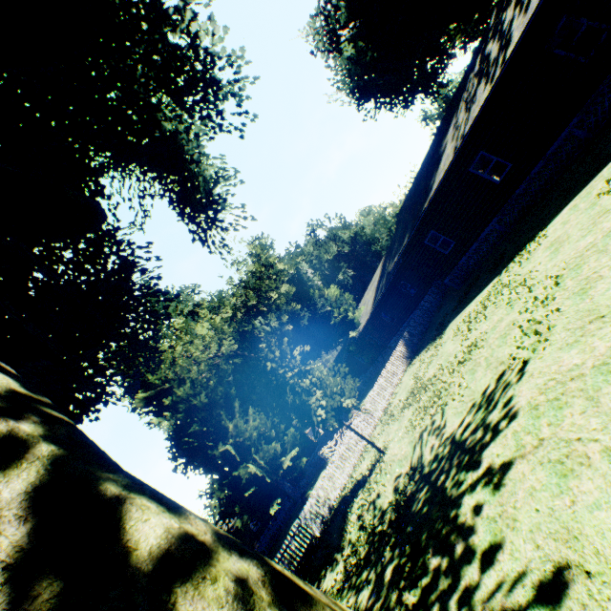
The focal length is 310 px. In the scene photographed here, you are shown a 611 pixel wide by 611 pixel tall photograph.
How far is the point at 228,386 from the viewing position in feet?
120

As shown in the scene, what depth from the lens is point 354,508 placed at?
12.1 m

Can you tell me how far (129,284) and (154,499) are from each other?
1399 centimetres

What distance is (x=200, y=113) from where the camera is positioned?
14953 mm

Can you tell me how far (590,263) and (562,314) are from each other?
1.35 metres

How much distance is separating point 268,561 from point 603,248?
8492 millimetres

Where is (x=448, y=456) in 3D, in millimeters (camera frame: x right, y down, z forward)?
(3597, 3814, 7699)

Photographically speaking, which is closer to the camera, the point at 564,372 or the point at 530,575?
the point at 530,575

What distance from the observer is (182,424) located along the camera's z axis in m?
28.8

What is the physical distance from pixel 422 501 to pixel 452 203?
603 inches

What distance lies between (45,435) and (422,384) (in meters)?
13.7

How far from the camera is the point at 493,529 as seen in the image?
182 inches

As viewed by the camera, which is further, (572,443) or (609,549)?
(572,443)

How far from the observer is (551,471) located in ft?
14.0

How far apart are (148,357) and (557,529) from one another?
15.4 metres

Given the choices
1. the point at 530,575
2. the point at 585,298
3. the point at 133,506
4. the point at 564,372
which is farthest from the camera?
the point at 585,298

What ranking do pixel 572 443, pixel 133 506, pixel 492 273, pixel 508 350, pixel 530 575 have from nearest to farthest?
pixel 133 506
pixel 530 575
pixel 572 443
pixel 508 350
pixel 492 273

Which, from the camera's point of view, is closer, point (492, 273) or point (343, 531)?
point (343, 531)

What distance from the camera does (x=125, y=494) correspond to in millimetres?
1973

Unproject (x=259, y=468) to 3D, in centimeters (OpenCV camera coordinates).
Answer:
(-399, 1403, 2633)

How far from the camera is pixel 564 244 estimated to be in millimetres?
8578

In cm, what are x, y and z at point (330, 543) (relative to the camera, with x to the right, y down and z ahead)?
(101, 948, 1216)

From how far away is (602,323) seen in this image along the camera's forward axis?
5.12m
